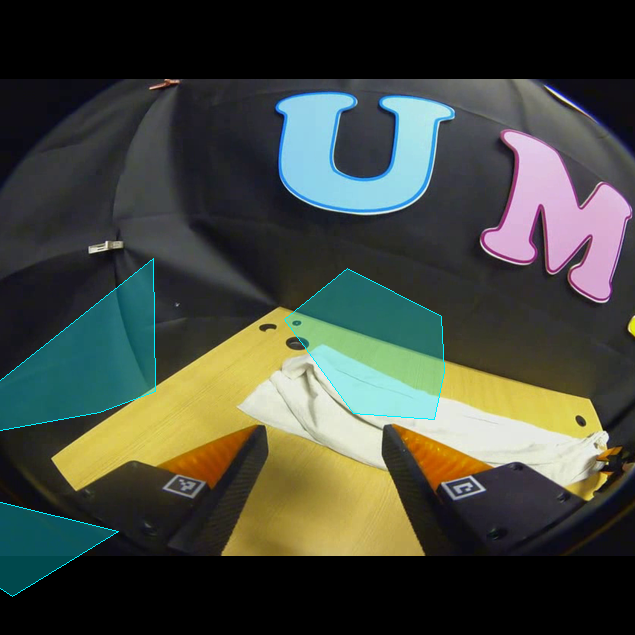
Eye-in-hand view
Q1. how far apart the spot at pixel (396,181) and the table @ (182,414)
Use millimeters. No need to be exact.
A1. About 579 mm apart.

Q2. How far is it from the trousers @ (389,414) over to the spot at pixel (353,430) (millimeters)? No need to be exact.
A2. I get 80 mm.

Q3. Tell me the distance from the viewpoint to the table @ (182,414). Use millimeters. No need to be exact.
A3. Its depth is about 341 mm.

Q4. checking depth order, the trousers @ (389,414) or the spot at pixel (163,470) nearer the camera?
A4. The closer one is the spot at pixel (163,470).

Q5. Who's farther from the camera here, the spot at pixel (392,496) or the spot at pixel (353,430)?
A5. I'd go with the spot at pixel (353,430).

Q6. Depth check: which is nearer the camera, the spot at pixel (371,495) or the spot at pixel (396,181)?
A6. The spot at pixel (371,495) is in front.

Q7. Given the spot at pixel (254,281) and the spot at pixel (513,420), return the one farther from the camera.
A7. The spot at pixel (254,281), by depth.

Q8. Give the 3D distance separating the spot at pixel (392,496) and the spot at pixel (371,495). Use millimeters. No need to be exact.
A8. About 32 mm, straight-line.

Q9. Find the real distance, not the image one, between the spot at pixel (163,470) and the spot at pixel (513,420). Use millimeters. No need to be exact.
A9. Roughly 617 mm in a straight line.

